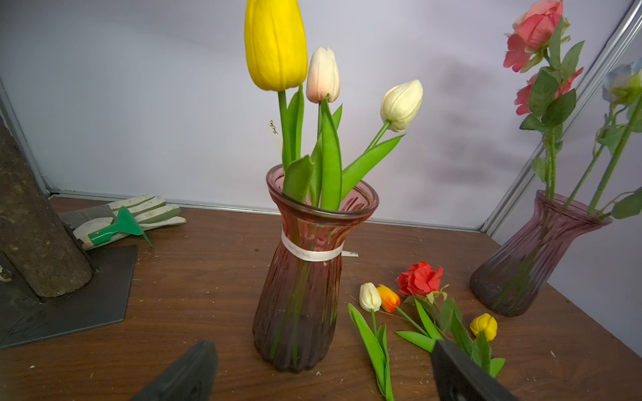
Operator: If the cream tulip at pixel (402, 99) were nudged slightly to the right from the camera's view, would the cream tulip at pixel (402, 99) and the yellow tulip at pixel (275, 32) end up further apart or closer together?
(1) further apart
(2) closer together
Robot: 1
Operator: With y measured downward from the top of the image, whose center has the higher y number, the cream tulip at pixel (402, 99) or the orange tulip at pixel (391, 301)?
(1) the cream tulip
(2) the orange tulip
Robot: 2
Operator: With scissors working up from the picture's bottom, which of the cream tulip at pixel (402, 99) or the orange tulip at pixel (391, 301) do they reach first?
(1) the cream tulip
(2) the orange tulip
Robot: 2
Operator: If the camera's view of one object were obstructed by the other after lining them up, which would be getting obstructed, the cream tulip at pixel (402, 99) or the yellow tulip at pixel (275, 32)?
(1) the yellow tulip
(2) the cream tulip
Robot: 2
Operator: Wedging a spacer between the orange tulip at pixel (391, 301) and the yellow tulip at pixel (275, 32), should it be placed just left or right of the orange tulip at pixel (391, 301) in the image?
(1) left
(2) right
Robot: 1
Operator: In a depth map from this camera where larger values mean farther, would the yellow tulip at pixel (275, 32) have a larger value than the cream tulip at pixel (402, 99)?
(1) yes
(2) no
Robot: 2
